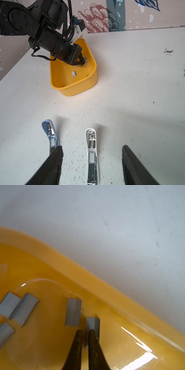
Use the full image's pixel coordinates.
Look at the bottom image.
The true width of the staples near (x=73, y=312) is 1.3 centimetres.
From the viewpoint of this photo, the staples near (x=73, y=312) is 9.7 centimetres away.
